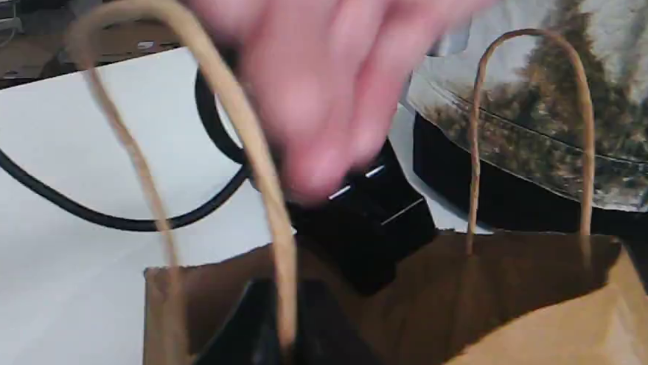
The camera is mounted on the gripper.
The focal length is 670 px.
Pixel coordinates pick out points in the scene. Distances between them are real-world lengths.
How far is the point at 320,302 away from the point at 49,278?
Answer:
The vector from the point at 320,302 to the point at 49,278 has a length of 58 centimetres.
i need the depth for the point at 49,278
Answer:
Measured from the camera, the point at 49,278 is 62 centimetres away.
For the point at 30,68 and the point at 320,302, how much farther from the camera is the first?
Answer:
Seen from the camera, the point at 30,68 lies further off than the point at 320,302 by about 245 centimetres.
